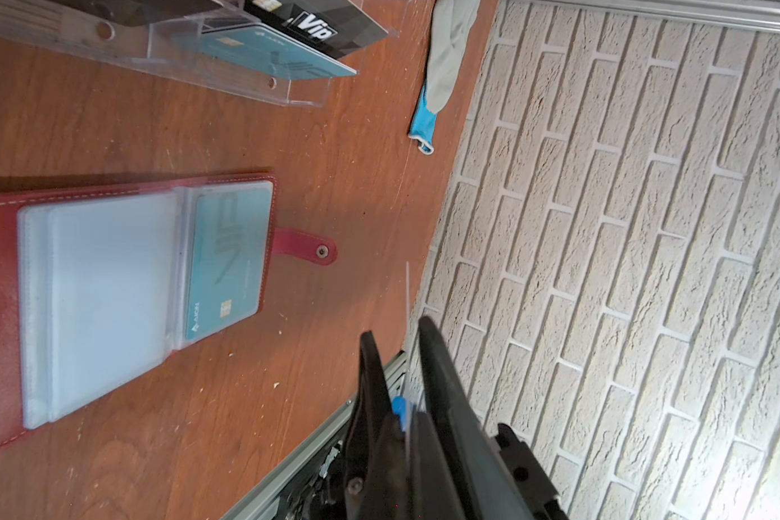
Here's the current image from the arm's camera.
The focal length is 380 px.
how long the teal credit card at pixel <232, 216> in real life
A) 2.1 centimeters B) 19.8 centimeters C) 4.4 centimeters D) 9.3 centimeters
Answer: D)
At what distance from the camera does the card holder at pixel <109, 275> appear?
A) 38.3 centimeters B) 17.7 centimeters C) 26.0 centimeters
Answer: B)
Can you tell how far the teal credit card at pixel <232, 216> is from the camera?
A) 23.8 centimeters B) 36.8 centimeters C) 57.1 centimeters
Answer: A)
